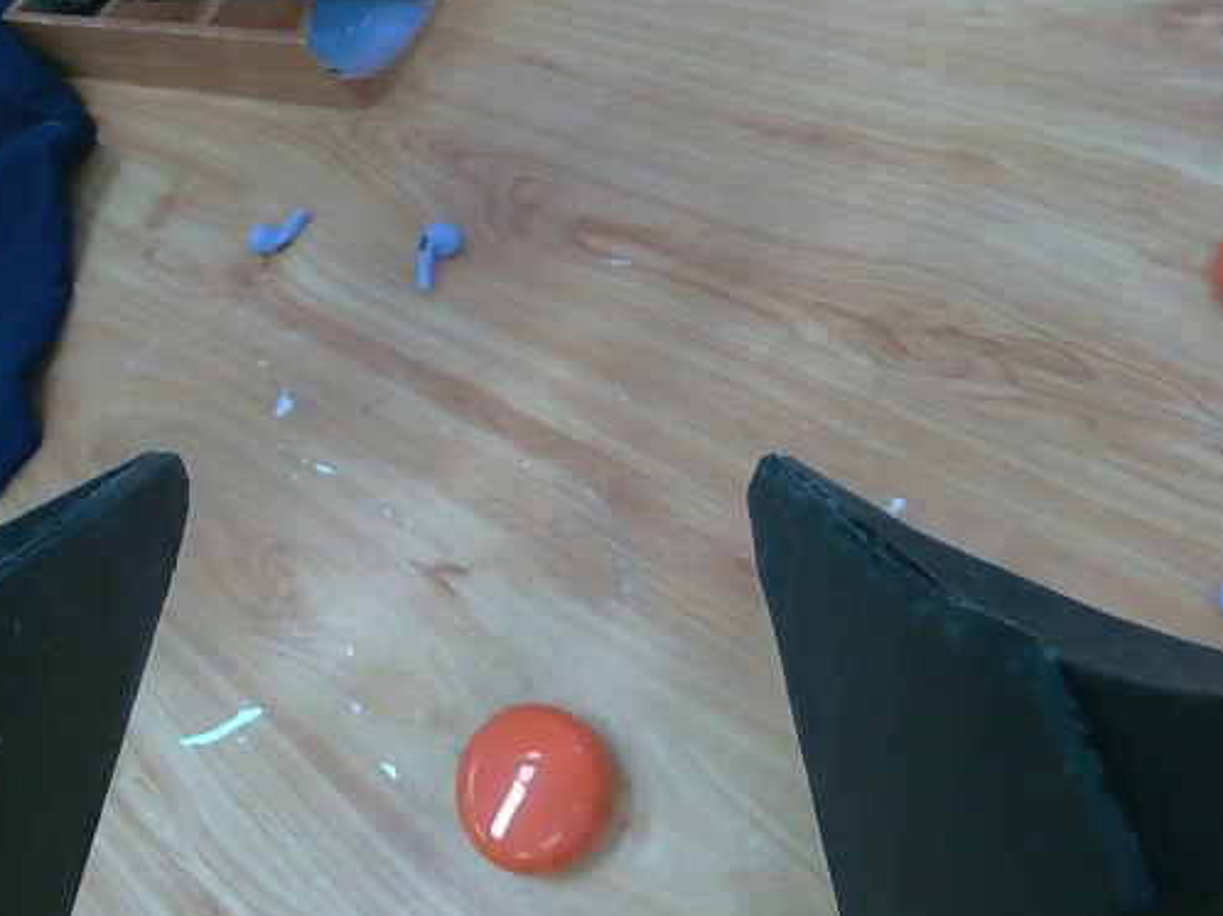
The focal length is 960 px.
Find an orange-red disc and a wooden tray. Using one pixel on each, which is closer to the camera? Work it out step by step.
Orange-red disc: pixel (539, 784), depth ≈ 28.9 cm
Wooden tray: pixel (222, 47), depth ≈ 51.6 cm
Compare the depths: 28.9 < 51.6
Closer: orange-red disc
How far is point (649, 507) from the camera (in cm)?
34.7
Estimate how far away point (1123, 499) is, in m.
0.299
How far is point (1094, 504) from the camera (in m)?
0.301
